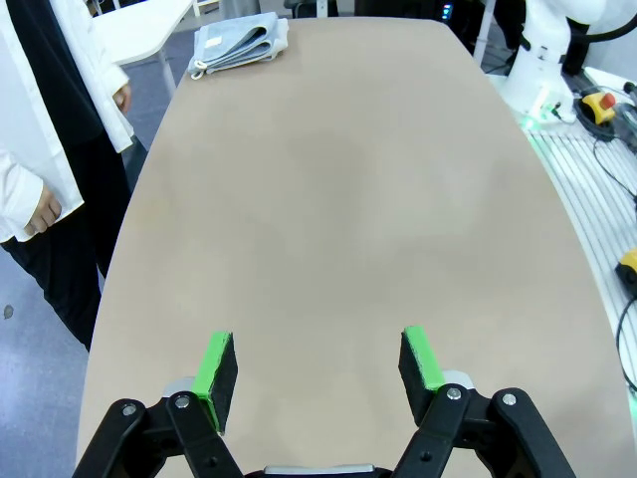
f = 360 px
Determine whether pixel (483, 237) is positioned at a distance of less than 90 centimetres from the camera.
yes
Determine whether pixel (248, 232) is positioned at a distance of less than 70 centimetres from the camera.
yes
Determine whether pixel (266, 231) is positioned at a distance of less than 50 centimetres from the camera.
yes
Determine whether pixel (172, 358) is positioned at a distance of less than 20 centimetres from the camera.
no
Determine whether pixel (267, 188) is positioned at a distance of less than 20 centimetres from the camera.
no
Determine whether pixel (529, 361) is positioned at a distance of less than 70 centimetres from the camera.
yes
